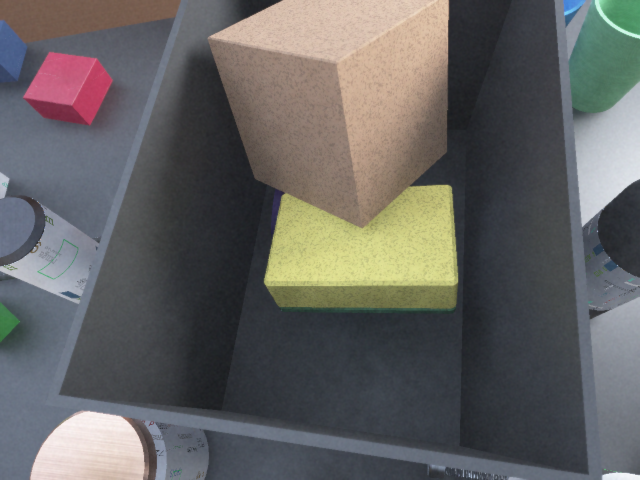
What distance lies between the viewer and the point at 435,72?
0.254 meters

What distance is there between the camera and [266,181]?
1.010 ft

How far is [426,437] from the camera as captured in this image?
35.4 centimetres

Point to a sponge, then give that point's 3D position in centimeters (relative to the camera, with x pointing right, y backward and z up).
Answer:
(367, 258), at (2.7, -25.6, -1.0)

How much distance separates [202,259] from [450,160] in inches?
10.45

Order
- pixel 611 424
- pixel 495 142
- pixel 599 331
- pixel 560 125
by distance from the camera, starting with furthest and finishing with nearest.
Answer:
pixel 599 331 → pixel 611 424 → pixel 495 142 → pixel 560 125

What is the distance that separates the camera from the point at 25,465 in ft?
1.230

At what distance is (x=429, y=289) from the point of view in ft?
0.802

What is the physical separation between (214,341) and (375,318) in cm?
13.7

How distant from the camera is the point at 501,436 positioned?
0.247m

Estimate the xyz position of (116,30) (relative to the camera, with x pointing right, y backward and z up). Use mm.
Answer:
(-250, -556, 257)

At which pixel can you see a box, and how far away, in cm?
(339, 98), 20.7 cm

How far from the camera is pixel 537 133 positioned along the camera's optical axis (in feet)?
0.767

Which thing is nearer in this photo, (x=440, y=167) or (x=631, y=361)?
(x=631, y=361)

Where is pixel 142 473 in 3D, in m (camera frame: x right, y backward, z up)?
(-0.103, -0.263, -0.136)

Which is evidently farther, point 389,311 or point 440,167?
point 440,167

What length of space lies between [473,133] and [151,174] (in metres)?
0.299

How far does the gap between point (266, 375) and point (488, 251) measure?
0.673ft

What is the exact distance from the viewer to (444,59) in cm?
25.6
